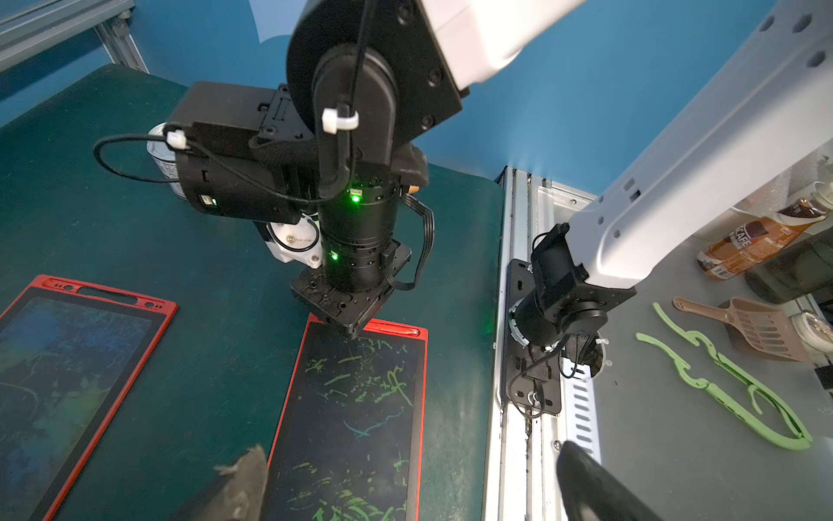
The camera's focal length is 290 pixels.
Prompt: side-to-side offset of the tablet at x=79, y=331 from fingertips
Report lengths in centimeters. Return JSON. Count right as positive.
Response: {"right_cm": -32.9}

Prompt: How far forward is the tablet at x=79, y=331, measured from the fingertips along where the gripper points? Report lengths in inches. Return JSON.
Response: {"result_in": 6.9}

